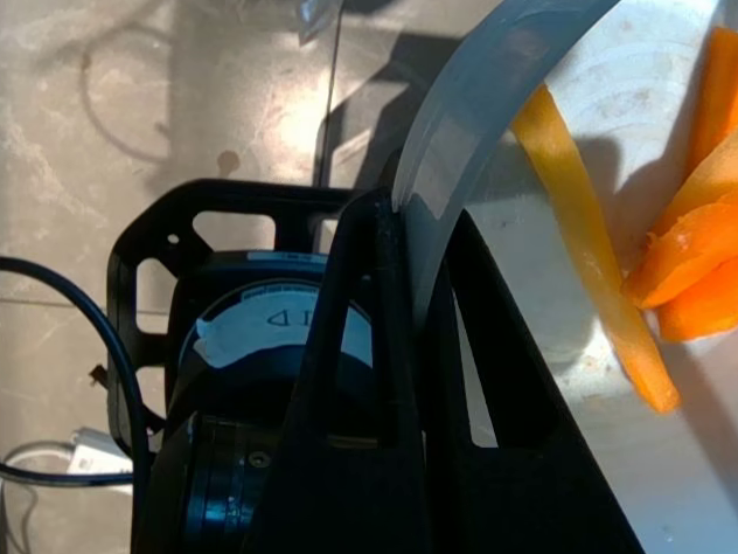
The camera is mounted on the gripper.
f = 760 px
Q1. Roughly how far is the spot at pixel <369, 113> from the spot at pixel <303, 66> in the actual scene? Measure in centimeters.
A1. 8.2 centimetres

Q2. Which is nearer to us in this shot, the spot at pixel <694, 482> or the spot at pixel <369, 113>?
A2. The spot at pixel <694, 482>

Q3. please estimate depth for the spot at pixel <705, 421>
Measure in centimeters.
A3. 22.3 centimetres

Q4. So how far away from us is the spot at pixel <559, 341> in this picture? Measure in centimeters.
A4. 22.2 centimetres

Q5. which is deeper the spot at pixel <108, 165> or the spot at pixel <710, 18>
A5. The spot at pixel <108, 165>

